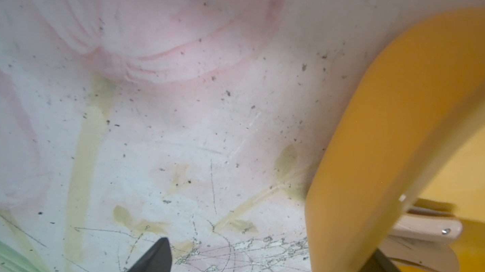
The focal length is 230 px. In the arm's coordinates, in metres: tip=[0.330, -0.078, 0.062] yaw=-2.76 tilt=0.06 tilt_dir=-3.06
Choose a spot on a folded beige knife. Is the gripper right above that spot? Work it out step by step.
Folded beige knife: pixel (424, 236)
Going straight down, the gripper lands at: (260, 173)
Error right in the image: about 0.107 m
Error up in the image: about -0.044 m
Image right, in the arm's axes = (cos(yaw), sin(yaw)) = (cos(-2.76), sin(-2.76)) = (-0.928, -0.372)
Image up, in the arm's axes = (-sin(yaw), cos(yaw)) = (0.372, -0.928)
Move = error right * image right + error up * image up = 0.107 * (-0.928, -0.372) + (-0.044) * (0.372, -0.928) = (-0.116, 0.001) m
New position = tip + move = (0.330, -0.078) + (-0.116, 0.001) = (0.214, -0.077) m
Distance to move = sqrt((-0.116)^2 + 0.001^2) = 0.116 m
Lined up (within 0.02 m)? 0.116 >= 0.02, so no
